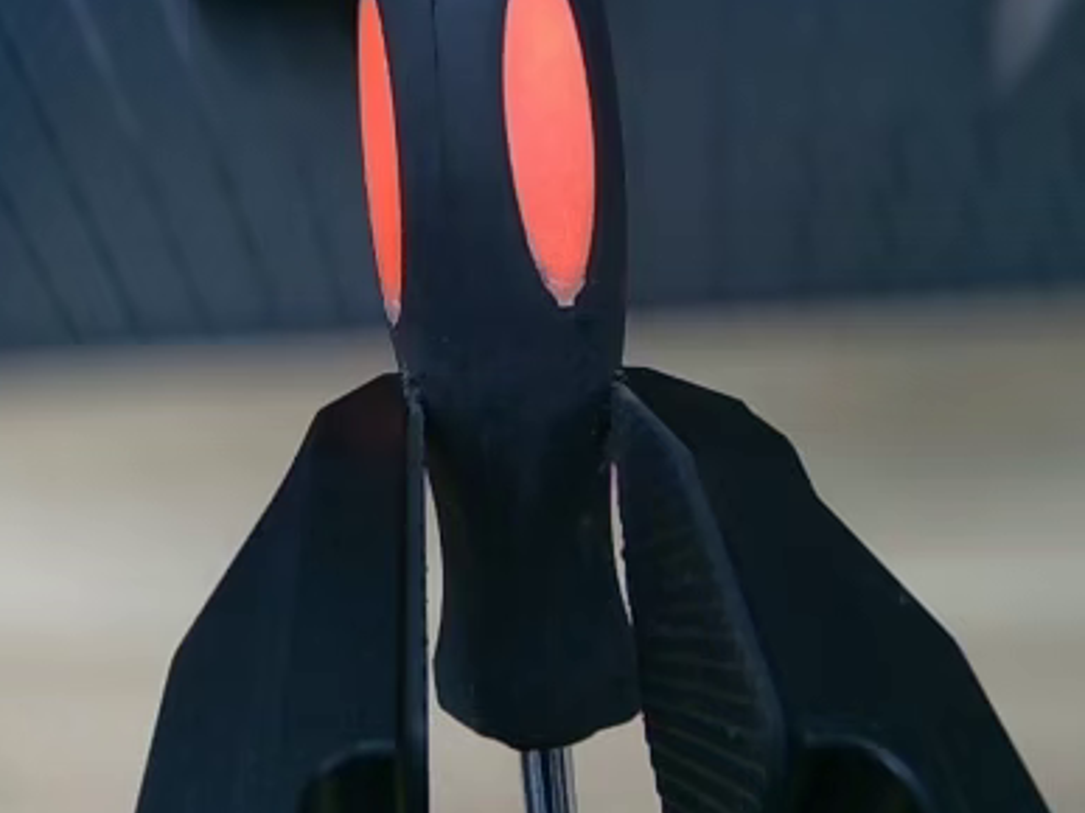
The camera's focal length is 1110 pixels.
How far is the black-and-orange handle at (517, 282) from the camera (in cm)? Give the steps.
Real span ≈ 2.1 cm
Endpoints: (385, 294), (622, 273)
Span in pixels = √((622 − 385)² + (294 − 273)²) = 238 px
Distance = focal length × real span / span in pixels = 1110 × 2.1 / 238 = 9.8 cm
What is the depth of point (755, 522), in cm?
7.2
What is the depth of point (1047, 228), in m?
0.324
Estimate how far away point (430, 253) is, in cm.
9.4
